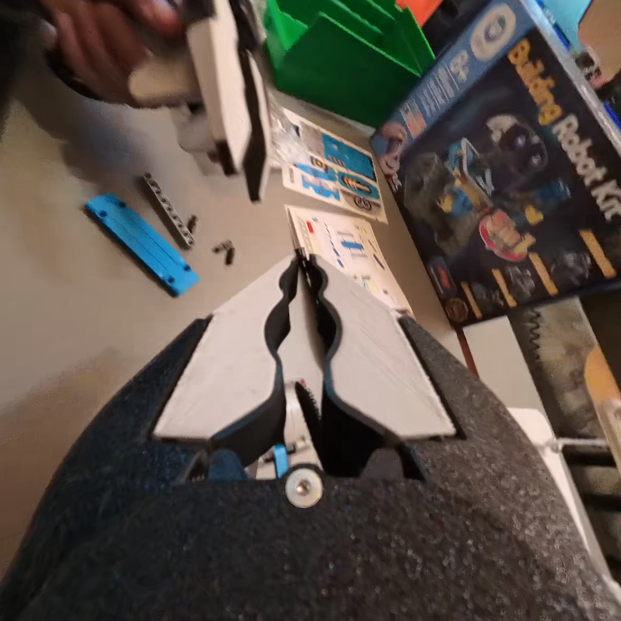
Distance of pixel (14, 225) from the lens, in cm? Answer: 18.8cm
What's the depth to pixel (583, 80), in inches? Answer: 11.6in
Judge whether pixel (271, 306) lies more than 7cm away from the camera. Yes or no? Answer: yes
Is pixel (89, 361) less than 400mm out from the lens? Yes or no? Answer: yes
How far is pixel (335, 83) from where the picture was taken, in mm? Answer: 398mm
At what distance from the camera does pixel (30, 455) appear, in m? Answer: 0.165m
